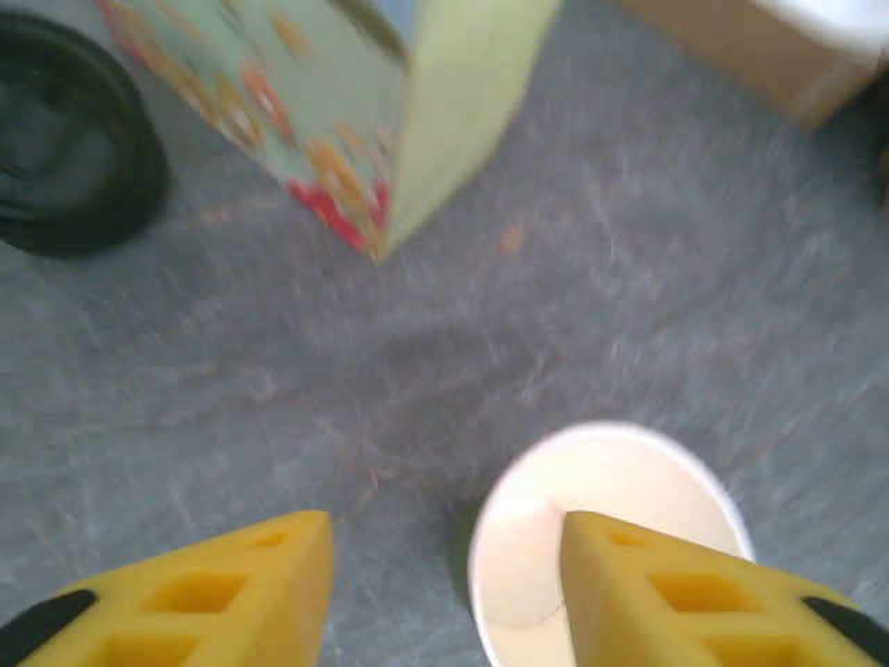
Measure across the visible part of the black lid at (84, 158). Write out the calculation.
Physical span ≈ 9.6 cm
Opposite edges: (84, 35), (84, 253)
Span in the image = 253 - 35 = 218 px
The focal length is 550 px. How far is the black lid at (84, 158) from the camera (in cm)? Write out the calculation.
Depth = focal length × physical span / span in the image = 550 × 9.6 / 218 = 24.2 cm
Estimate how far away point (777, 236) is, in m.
0.35
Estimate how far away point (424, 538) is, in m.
0.26
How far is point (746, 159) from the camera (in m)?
0.37
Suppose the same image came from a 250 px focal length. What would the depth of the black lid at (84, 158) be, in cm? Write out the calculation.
Depth = focal length × physical span / span in the image = 250 × 9.6 / 218 = 11.0 cm
